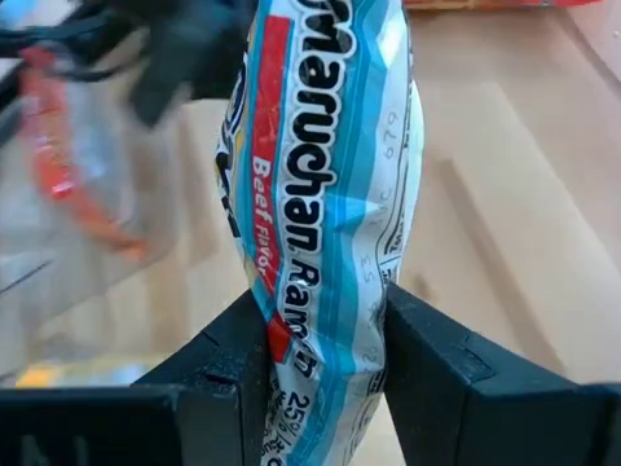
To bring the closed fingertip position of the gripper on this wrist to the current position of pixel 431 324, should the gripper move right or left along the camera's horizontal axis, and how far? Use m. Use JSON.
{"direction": "right", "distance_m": 0.017}

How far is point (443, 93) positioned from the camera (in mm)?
275

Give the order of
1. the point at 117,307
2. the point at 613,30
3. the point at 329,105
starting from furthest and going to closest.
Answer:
the point at 117,307 > the point at 613,30 > the point at 329,105

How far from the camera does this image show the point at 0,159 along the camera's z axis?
0.51 meters

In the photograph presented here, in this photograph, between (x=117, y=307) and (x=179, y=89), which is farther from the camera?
(x=117, y=307)

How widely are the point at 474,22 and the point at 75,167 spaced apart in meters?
0.28

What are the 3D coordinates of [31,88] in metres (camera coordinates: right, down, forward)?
(-0.206, -0.107, 0.298)

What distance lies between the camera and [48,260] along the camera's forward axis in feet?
1.38

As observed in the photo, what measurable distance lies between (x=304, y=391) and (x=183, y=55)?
149 millimetres

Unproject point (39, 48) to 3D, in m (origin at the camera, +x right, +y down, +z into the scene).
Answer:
(-0.208, -0.142, 0.309)

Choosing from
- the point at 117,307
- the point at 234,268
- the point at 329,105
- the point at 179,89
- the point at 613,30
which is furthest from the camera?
the point at 117,307

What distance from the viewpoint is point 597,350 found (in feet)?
0.69

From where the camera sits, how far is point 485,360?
0.07 meters

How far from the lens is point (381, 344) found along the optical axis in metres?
0.08

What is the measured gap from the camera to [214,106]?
0.36 meters

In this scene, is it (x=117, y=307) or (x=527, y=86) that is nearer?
(x=527, y=86)

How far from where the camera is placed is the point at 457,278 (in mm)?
246

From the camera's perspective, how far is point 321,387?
8.1 centimetres

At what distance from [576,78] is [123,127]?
38.0 cm

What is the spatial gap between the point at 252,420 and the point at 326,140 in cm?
4.7

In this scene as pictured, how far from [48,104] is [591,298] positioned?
1.179ft

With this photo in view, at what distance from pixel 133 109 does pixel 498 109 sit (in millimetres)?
208

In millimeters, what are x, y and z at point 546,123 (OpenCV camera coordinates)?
(135, -63, 244)

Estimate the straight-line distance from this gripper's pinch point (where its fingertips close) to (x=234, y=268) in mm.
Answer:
216

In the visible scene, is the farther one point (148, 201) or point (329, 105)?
point (148, 201)

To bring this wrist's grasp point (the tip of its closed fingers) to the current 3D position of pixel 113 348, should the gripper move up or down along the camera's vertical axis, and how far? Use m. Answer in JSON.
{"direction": "down", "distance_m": 0.082}

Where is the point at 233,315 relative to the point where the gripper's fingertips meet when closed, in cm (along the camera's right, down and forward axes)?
(-2.1, -0.2, -2.8)
